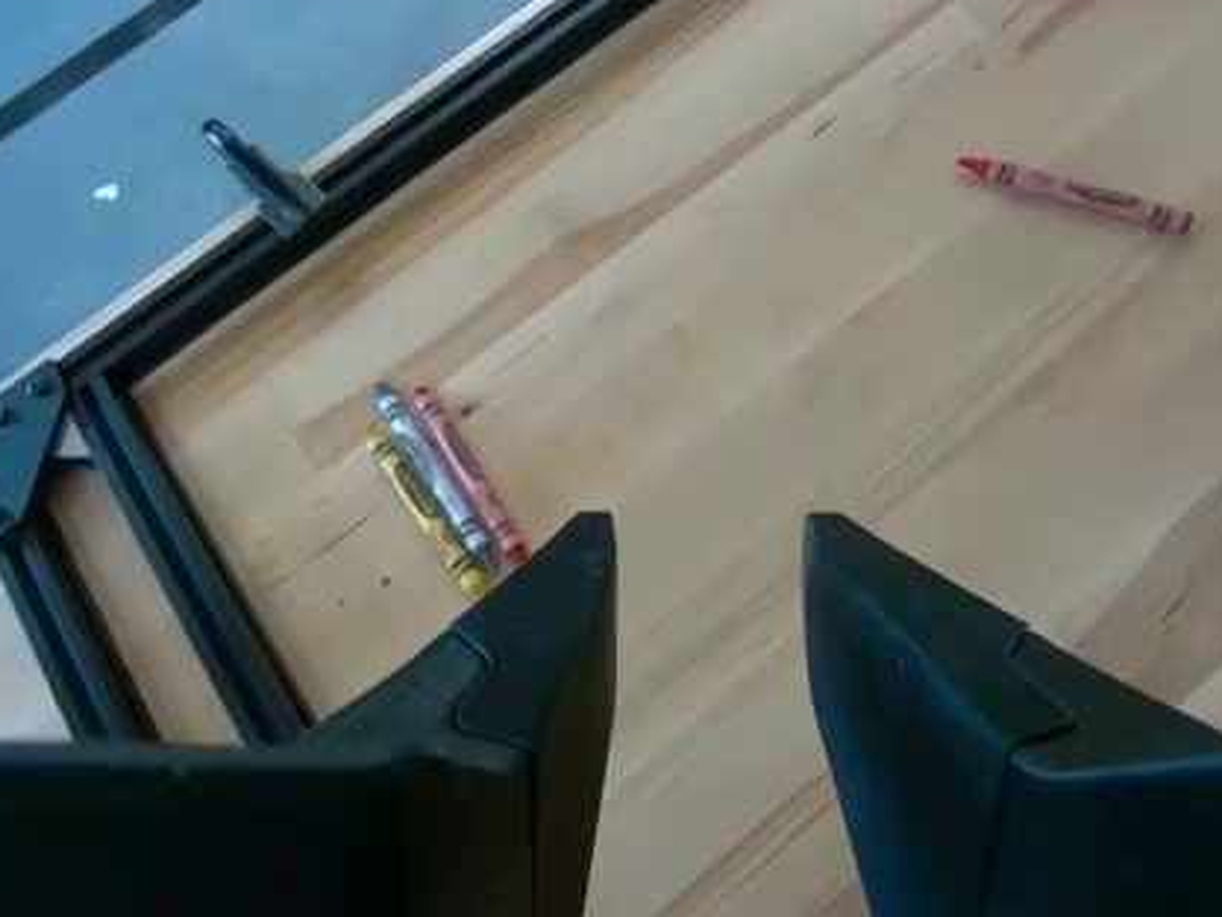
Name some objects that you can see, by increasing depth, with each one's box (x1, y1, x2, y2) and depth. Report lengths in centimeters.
1. yellow crayon: [367, 426, 488, 600]; 36.9 cm
2. red crayon: [958, 159, 1196, 235]; 39.1 cm
3. blue crayon: [370, 382, 496, 570]; 39.5 cm
4. red crayon: [411, 388, 529, 564]; 39.6 cm

